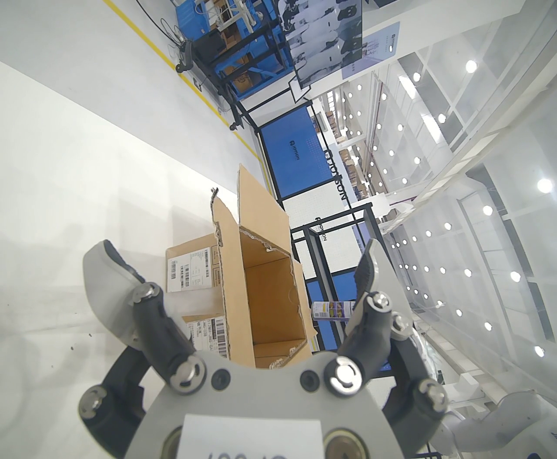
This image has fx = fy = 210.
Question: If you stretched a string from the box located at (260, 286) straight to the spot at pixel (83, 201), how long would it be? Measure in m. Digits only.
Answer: 0.43

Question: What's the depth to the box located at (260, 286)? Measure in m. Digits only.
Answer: 0.58

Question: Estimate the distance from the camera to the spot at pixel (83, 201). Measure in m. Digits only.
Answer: 0.29

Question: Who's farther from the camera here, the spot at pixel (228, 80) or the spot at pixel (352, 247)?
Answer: spot at pixel (352, 247)

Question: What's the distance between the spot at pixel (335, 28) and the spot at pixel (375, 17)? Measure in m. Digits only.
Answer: 1.25

